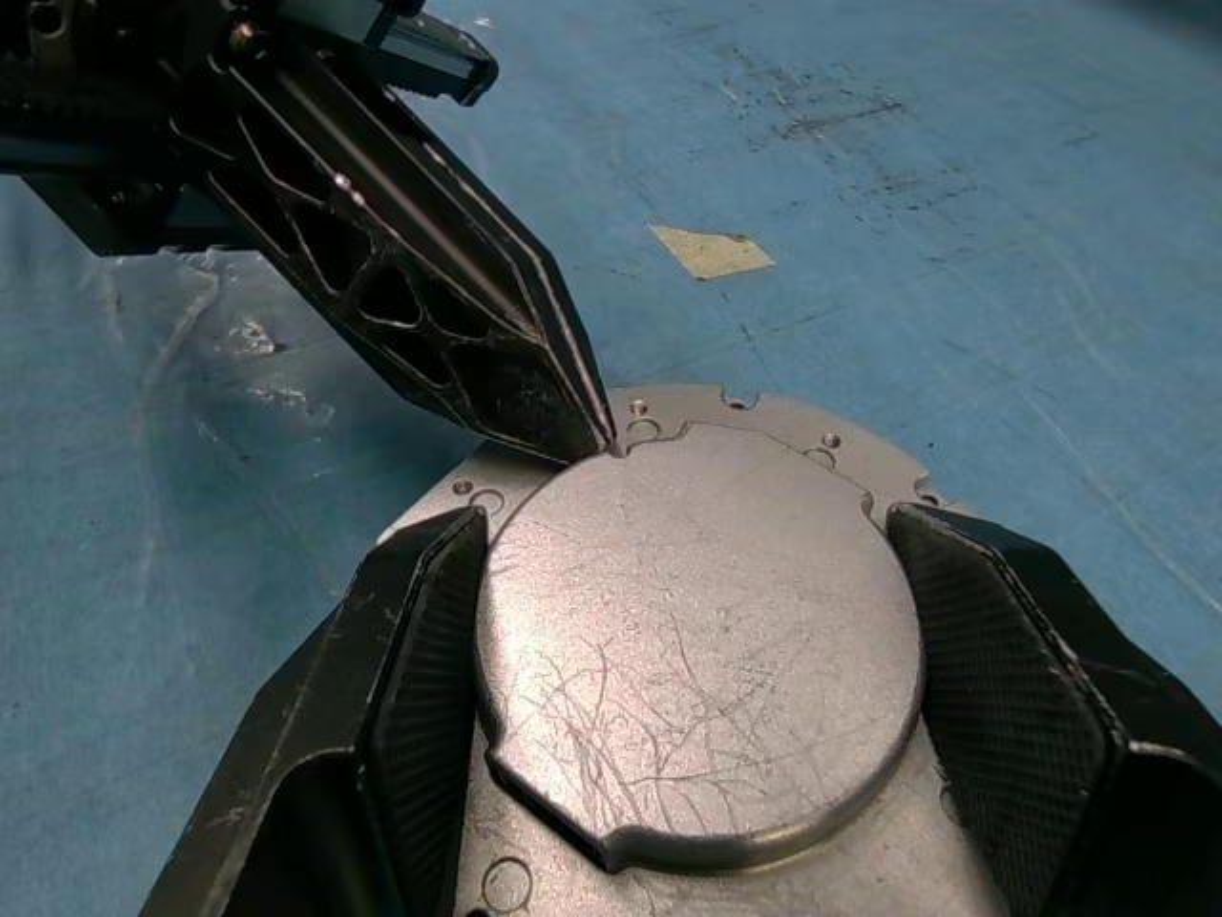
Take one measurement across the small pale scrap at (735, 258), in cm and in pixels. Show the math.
Physical size ≈ 2.7 cm
Endpoints: (668, 250), (774, 263)
Apparent size = √((774 - 668)² + (263 - 250)²) = 107 px
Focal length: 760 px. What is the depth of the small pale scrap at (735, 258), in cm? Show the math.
Distance from the camera = focal length × physical size / apparent size = 760 × 2.7 / 107 = 19.2 cm
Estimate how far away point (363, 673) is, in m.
0.066
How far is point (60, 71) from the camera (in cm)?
9.5
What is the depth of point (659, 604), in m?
0.089
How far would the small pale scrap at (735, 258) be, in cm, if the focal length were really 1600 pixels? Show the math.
Distance from the camera = focal length × physical size / apparent size = 1600 × 2.7 / 107 = 40.4 cm
